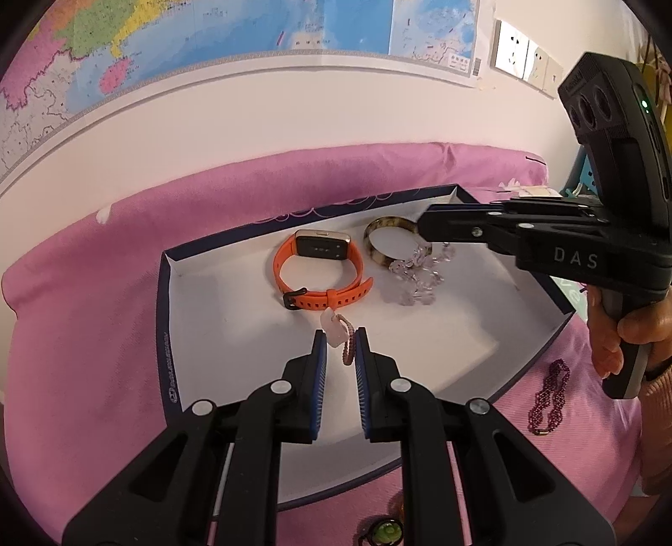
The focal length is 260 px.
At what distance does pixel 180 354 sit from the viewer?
5.82 inches

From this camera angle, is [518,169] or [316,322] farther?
[518,169]

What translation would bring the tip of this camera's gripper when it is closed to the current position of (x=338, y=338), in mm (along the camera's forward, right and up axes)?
(5, 1, -1)

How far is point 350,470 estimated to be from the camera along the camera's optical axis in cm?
11.4

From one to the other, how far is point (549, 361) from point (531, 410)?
51mm

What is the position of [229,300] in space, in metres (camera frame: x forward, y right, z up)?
(0.181, -0.081, -0.021)

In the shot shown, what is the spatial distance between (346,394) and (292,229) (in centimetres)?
13.6

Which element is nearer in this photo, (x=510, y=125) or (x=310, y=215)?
(x=310, y=215)

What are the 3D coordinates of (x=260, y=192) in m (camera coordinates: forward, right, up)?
(0.253, -0.081, 0.084)

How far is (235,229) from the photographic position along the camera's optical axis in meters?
0.191

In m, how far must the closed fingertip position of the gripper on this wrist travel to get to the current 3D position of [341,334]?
0.005

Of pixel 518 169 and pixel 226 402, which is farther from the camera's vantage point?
pixel 518 169

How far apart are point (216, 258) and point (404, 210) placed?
0.183m

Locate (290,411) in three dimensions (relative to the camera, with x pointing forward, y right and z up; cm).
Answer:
(6.8, -1.4, -4.1)

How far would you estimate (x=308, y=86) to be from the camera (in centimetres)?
21.0

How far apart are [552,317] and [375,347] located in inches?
6.83

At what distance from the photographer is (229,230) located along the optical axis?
0.623ft

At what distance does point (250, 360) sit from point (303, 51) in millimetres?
272

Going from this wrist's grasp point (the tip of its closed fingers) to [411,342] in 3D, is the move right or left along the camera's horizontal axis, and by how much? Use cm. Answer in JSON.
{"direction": "right", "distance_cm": 5.1}

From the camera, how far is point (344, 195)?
0.951 feet

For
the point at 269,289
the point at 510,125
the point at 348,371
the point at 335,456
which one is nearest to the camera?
the point at 335,456

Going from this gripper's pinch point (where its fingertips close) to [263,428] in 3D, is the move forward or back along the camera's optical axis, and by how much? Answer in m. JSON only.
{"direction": "back", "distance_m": 0.074}

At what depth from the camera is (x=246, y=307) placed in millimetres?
179

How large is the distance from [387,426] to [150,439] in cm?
16.0

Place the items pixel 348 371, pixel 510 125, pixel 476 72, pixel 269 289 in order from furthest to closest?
pixel 510 125 → pixel 476 72 → pixel 269 289 → pixel 348 371

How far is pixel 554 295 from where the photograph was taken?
17.3 cm

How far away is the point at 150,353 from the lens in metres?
0.150
